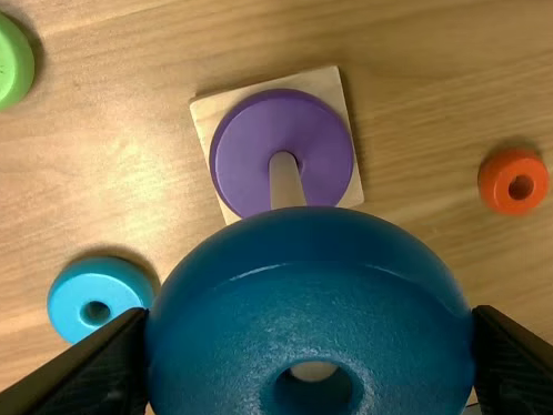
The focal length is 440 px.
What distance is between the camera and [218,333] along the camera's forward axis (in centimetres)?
7.5

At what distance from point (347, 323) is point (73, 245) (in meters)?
0.25

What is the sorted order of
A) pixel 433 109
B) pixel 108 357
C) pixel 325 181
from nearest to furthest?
pixel 108 357, pixel 325 181, pixel 433 109

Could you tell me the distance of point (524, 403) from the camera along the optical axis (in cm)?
6.4

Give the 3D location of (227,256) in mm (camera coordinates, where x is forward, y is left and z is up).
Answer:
(76, 8, -8)

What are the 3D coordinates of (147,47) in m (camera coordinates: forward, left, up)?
(0.240, 0.071, 0.089)

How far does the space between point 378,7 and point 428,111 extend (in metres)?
0.07

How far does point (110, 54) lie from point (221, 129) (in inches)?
3.12

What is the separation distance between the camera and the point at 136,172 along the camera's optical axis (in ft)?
0.87

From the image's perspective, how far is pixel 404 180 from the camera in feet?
0.91

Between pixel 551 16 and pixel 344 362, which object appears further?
pixel 551 16

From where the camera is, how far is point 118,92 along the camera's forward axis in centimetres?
24.9

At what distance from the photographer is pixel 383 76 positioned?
0.25 meters

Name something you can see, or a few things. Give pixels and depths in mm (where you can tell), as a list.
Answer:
- peg (287, 186): 178 mm
- dark blue ring (215, 391)
- purple ring (249, 161)

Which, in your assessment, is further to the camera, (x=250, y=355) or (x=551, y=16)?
(x=551, y=16)

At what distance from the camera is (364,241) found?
2.96 inches

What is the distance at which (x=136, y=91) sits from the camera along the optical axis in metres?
0.25

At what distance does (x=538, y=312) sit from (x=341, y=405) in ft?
1.01
